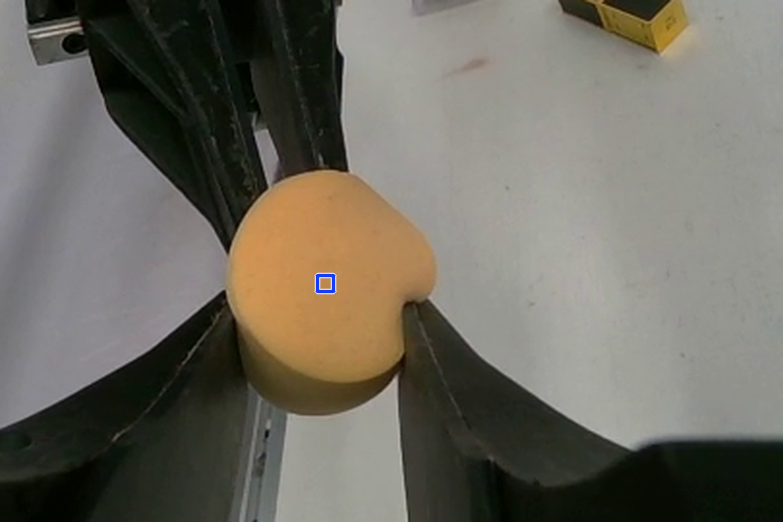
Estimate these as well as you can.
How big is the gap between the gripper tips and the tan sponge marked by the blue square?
about 3 cm
